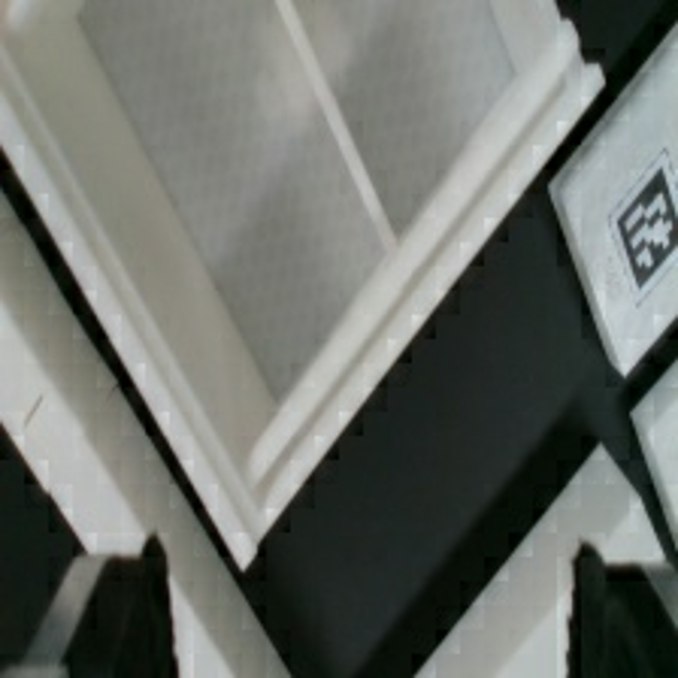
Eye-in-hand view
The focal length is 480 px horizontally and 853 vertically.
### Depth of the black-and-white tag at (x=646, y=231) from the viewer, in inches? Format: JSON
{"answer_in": 7.5}

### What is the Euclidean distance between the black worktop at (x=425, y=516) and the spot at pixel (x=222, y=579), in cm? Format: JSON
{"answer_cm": 9.3}

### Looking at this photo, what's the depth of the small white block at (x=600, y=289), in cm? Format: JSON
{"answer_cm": 19.2}

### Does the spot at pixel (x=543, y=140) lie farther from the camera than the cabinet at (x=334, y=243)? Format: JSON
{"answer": false}

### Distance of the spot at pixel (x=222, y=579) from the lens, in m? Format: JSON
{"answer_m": 0.215}

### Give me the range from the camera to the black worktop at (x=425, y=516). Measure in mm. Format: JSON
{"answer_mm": 220}

